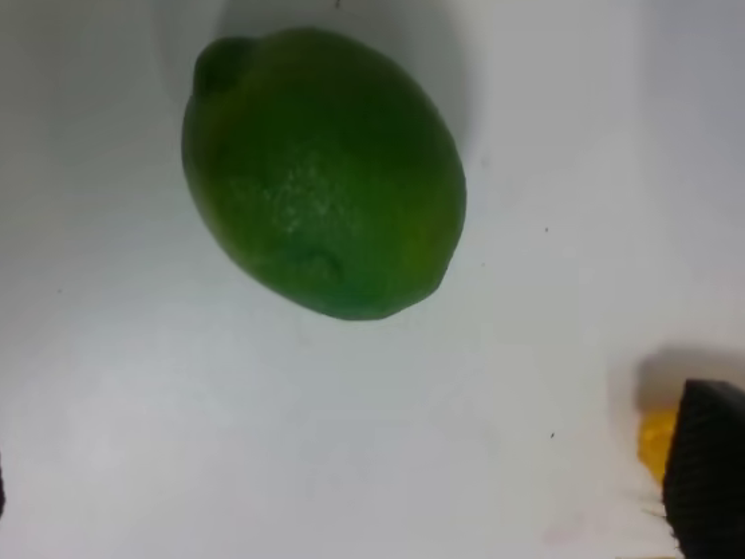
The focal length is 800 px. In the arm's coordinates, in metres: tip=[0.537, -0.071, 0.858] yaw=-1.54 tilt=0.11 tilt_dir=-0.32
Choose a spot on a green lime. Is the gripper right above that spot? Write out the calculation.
Green lime: at (326, 176)
Where the gripper would land: (328, 302)
Offset right in the picture: about 0.000 m
Offset up in the picture: about 0.031 m
Picture right, in the arm's axes = (cos(yaw), sin(yaw)) = (cos(-1.54), sin(-1.54)) = (0.031, -1.000)
Picture up, in the arm's axes = (-sin(yaw), cos(yaw)) = (1.000, 0.031)
Move = offset right * picture right + offset up * picture up = 0.000 * (0.031, -1.000) + 0.031 * (1.000, 0.031) = (0.031, 0.001) m
Target = tip + move = (0.537, -0.071) + (0.031, 0.001) = (0.568, -0.070) m
Length of the move = sqrt(0.031^2 + 0.001^2) = 0.031 m
Lined up (within 0.02 m)? 0.031 >= 0.02, so no
